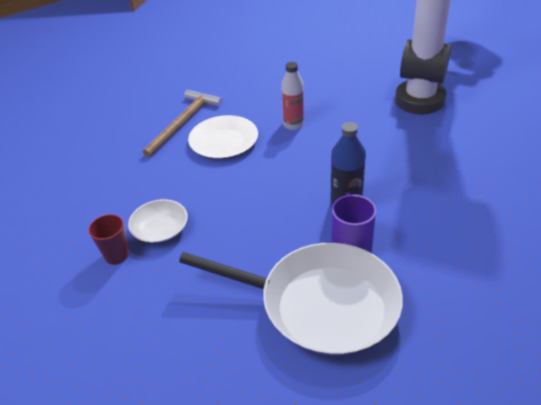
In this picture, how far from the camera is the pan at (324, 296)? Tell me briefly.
Somewhere near 103.9 cm.
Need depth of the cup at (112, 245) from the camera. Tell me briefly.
About 108.0 cm from the camera.
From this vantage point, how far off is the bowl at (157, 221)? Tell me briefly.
About 120.8 cm.
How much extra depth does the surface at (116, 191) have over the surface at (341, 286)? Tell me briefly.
I'd say 24.0 cm.
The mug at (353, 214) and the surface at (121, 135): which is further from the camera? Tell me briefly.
The surface at (121, 135), it's more distant.
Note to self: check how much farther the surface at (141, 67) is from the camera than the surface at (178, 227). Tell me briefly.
I'd say 53.3 cm.
